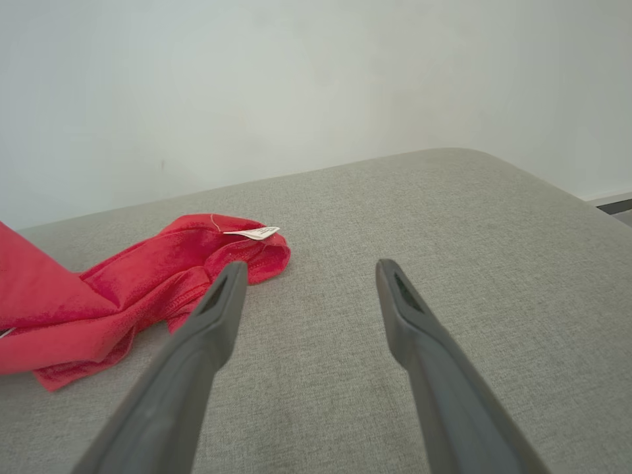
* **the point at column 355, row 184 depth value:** 38.0 centimeters
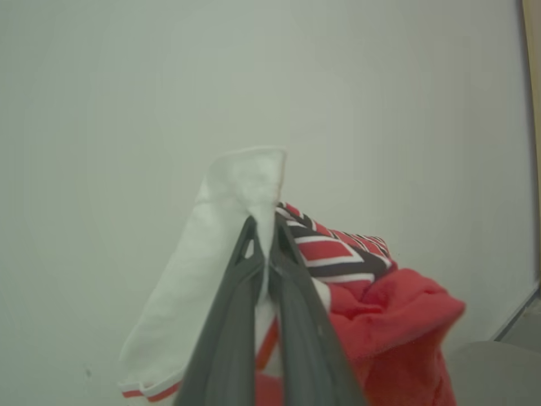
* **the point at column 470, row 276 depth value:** 74.4 centimeters
